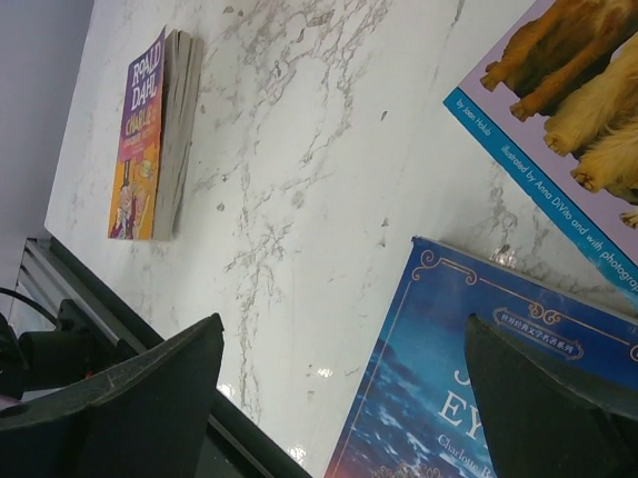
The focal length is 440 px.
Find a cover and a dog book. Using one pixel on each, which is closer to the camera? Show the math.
Cover: pixel (141, 127), depth ≈ 43.7 cm
Dog book: pixel (586, 100), depth ≈ 19.7 cm
Comparison: 19.7 < 43.7
Closer: dog book
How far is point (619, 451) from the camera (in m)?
0.065
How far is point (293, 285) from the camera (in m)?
0.312
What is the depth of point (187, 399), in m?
0.117
